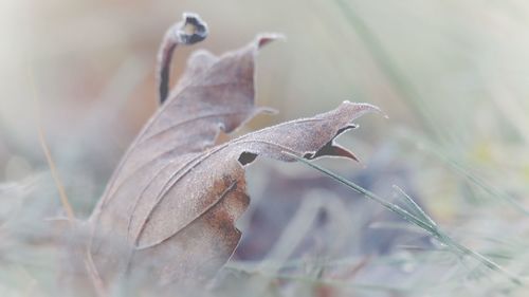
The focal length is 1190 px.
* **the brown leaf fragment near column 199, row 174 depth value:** 27.1 centimeters
